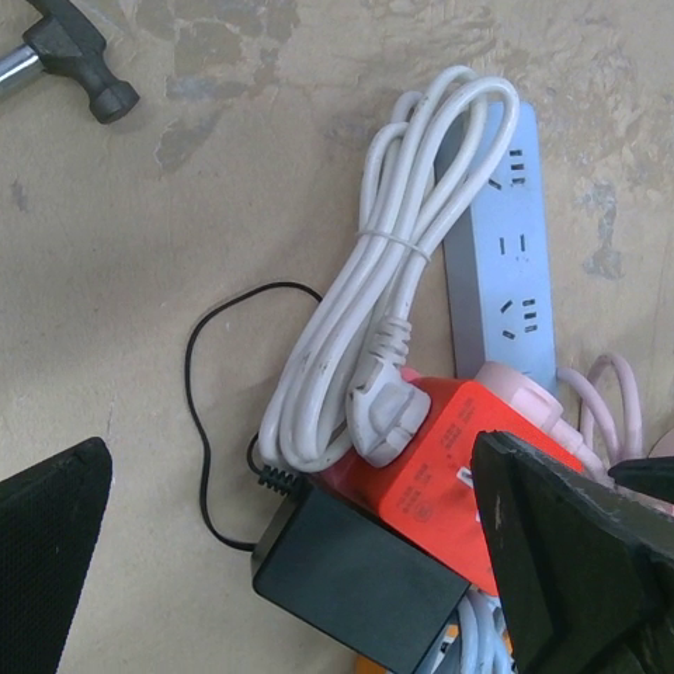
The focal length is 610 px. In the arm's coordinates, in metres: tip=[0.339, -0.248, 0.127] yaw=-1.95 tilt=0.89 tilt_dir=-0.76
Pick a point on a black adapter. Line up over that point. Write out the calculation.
Black adapter: pixel (341, 572)
Going straight down, the gripper lands at: (198, 391)
Error right in the image: about 0.038 m
Error up in the image: about -0.060 m
Image right, in the arm's axes = (cos(yaw), sin(yaw)) = (cos(-1.95), sin(-1.95)) = (-0.370, -0.929)
Image up, in the arm's axes = (-sin(yaw), cos(yaw)) = (0.929, -0.370)
Move = error right * image right + error up * image up = 0.038 * (-0.370, -0.929) + (-0.060) * (0.929, -0.370) = (-0.070, -0.013) m
Goal = tip + move = (0.339, -0.248) + (-0.070, -0.013) = (0.269, -0.261) m
Length of the move = sqrt((-0.070)^2 + (-0.013)^2) = 0.071 m
Already lined up (within 0.02 m)? 0.071 >= 0.02, so no
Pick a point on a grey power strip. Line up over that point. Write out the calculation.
Grey power strip: pixel (494, 245)
Going straight down, the gripper lands at: (198, 391)
Error right in the image: about 0.129 m
Error up in the image: about 0.064 m
Image right, in the arm's axes = (cos(yaw), sin(yaw)) = (cos(-1.95), sin(-1.95)) = (-0.370, -0.929)
Image up, in the arm's axes = (-sin(yaw), cos(yaw)) = (0.929, -0.370)
Move = error right * image right + error up * image up = 0.129 * (-0.370, -0.929) + 0.064 * (0.929, -0.370) = (0.012, -0.144) m
Goal = tip + move = (0.339, -0.248) + (0.012, -0.144) = (0.351, -0.392) m
Length of the move = sqrt(0.012^2 + (-0.144)^2) = 0.144 m
Already lined up (within 0.02 m)? 0.144 >= 0.02, so no
